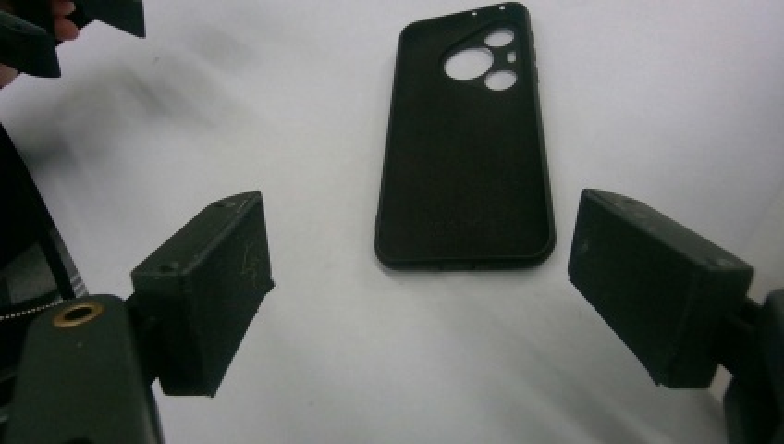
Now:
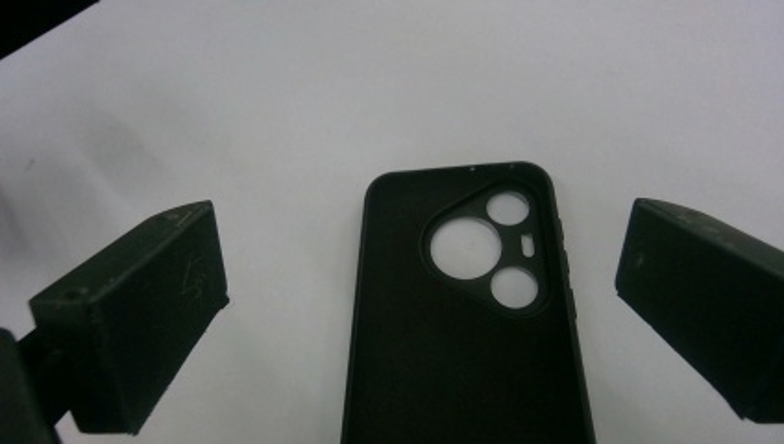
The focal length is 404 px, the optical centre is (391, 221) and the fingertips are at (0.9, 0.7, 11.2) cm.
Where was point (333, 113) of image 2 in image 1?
out of view
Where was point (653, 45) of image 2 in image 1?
out of view
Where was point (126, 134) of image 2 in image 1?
[223, 35]
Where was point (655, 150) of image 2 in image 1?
out of view
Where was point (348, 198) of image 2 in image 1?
[386, 48]
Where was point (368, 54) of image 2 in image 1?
out of view
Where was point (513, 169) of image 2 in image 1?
[503, 10]
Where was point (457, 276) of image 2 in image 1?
[462, 78]
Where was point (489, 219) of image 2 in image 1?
[485, 45]
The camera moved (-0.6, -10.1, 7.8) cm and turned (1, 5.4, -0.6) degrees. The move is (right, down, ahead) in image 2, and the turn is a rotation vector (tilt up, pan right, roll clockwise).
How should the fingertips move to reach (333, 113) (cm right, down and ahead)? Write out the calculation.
Same point in image 1: out of view, so can't triangulate
Depth ≈ 22.7 cm
Right of the camera = (x - centre x) × depth / focal length = (333 - 391) × 22.7 / 404 = -3.3 cm
Down from the camera = (y - centre y) × depth / focal length = (113 - 221) × 22.7 / 404 = -6.1 cm
Offset = (right, down, depth) - fingertips = (-3.3, -6.1, 22.7) - (0.9, 0.7, 11.2) = (-4.2, -6.8, 11.5) cm
Between the fingers? no
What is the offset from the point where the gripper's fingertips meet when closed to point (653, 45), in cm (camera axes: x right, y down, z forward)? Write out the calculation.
Same point in image 1: out of view, so can't triangulate
Depth ≈ 20.7 cm
Right of the camera ≈ 13.6 cm
Down from the camera ≈ -9.2 cm
Offset = (right, down, depth) - fingertips = (13.6, -9.2, 20.7) - (0.9, 0.7, 11.2) = (12.7, -9.9, 9.5) cm
Between the fingers? no
